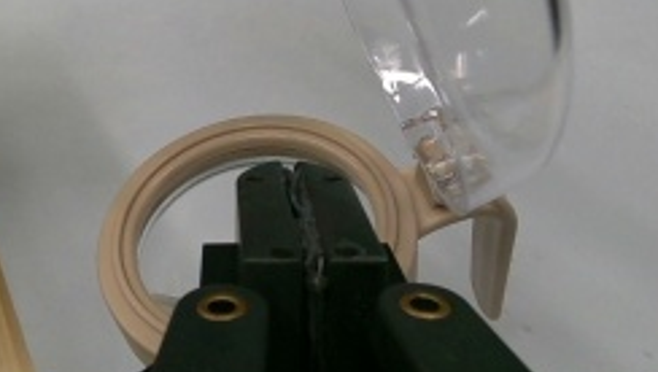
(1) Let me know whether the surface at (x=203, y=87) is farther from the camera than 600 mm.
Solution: no
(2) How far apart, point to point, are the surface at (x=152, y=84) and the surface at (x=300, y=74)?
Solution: about 8.5 cm
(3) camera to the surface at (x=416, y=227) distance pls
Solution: about 13.8 cm
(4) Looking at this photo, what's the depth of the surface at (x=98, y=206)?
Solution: about 26.9 cm
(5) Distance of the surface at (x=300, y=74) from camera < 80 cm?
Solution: yes
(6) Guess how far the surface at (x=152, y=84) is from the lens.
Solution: about 32.6 cm
